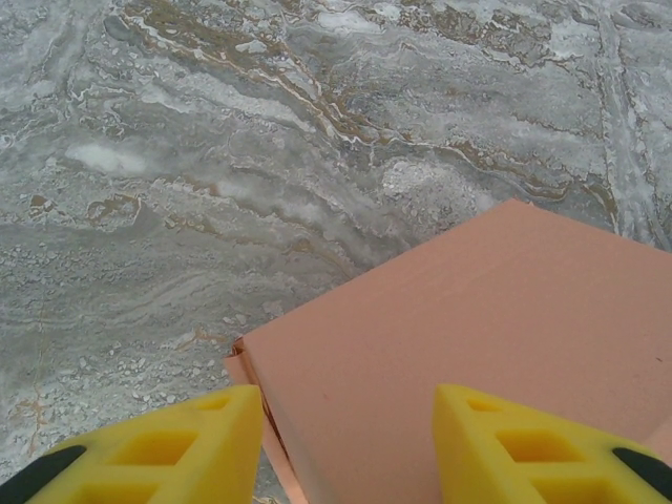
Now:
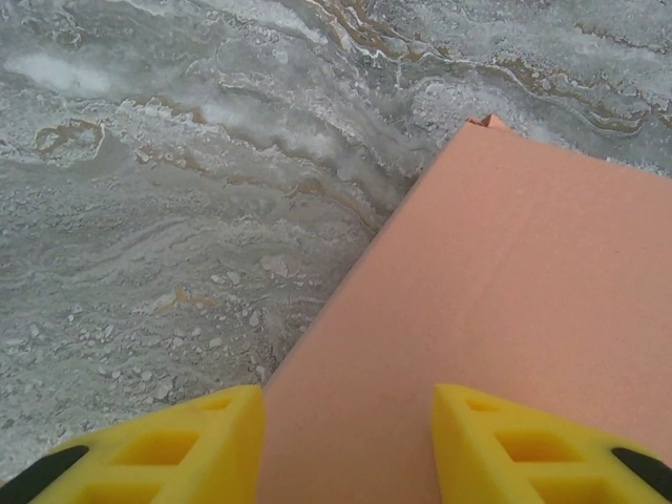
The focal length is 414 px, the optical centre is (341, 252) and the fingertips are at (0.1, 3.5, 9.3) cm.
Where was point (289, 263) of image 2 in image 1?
[285, 306]
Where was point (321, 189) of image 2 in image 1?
[311, 247]
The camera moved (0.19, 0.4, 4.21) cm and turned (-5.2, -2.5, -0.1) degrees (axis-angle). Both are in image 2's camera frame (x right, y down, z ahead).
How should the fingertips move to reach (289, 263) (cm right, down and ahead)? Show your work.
In image 1: (285, 306)
Lens distortion: small
Without the rotation = (285, 306) rotated by (5.2, 2.5, 0.1) degrees = (304, 268)
Disparity in x = 304 - 289 = 15 px
Pixels from centre = 304 - 341 = -37 px
Depth = (focal length * move right - pixels from centre * move ahead) / disparity = (414 * 0.19 - (-37) * 4.21) / 15 = (78.66 - (-155.77)) / 15 = 234.43 / 15 = 15.6 cm
Right of the camera = (x - centre x) * depth / focal length = (289 - 341) * 15.6 / 414 = -2.0 cm
Down from the camera = (y - centre y) * depth / focal length = (263 - 252) * 15.6 / 414 = 0.4 cm
From the fingertips = (right, down, depth) - fingertips = (-2.0, 0.4, 15.6) - (0.1, 3.5, 9.3) = (-2.1, -3.1, 6.3) cm
If I closed now, would that point be between the fingertips? no
